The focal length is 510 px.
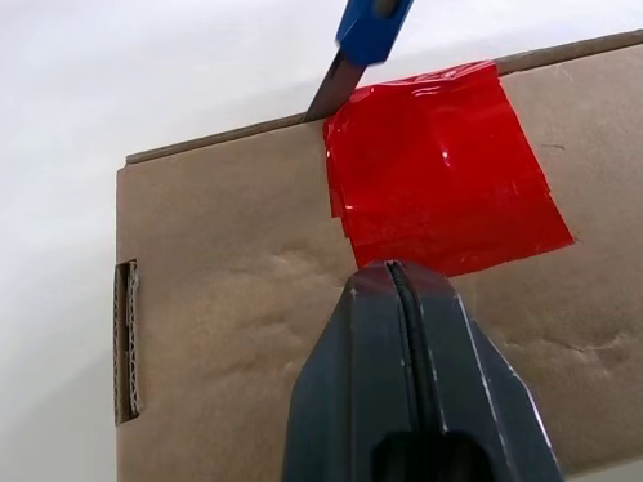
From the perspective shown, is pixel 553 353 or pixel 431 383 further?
pixel 553 353

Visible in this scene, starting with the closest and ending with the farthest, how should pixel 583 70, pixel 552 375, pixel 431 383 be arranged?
pixel 431 383
pixel 552 375
pixel 583 70

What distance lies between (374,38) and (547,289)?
66 mm

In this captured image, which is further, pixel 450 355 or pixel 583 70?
pixel 583 70

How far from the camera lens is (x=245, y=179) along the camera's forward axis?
128 mm

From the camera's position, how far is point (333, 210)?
0.120 m

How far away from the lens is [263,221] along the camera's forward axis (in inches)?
4.76

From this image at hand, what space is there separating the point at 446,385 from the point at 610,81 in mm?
107

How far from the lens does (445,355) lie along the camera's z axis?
6.3 centimetres

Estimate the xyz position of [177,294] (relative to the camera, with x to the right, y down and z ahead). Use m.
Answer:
(-0.032, 0.012, 0.115)

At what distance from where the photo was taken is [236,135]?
13.6cm

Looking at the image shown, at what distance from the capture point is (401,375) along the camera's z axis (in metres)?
0.061

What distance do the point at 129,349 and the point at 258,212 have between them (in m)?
0.041

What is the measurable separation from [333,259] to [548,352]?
0.158 feet

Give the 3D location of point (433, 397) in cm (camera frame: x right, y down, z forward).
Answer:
(1.3, 1.8, 5.8)

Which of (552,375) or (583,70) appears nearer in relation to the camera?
(552,375)

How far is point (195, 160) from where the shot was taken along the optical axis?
5.27 inches

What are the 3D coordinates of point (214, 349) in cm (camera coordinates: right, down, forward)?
(-2.2, 2.2, 10.6)

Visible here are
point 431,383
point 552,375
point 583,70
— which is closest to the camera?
point 431,383

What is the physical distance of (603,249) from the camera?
4.10 inches

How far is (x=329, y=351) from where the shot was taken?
6.8 centimetres
